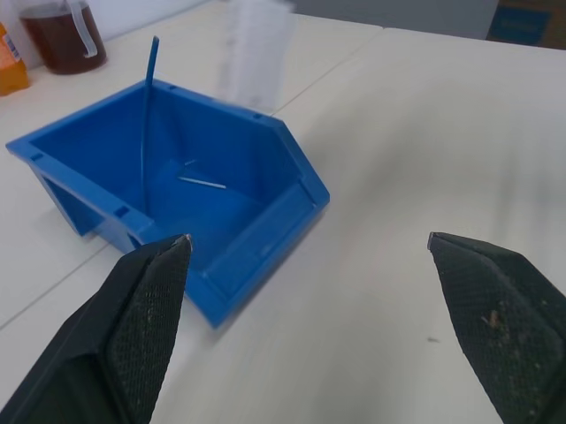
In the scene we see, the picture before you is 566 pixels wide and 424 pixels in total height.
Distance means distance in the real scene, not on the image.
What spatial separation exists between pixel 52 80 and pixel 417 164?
50.4 cm

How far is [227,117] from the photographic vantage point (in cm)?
25.6

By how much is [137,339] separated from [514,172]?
34.2cm

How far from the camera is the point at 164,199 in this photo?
0.963 feet

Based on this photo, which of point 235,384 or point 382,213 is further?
point 382,213

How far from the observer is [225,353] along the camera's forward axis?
0.20 meters

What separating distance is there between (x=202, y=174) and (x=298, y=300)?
0.494 feet

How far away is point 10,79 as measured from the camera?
18.26 inches

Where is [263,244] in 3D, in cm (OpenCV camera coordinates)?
(-1.2, 1.9, 21.3)

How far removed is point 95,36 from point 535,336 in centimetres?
62.4

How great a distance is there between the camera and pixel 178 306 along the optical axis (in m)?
0.09

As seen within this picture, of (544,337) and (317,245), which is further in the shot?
(317,245)

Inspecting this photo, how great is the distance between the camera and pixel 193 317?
219 millimetres

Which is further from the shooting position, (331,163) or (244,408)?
(331,163)

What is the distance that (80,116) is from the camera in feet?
0.82

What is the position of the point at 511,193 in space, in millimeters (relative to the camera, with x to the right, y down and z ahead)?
(192, -17, 290)

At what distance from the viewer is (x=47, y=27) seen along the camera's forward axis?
0.47 meters
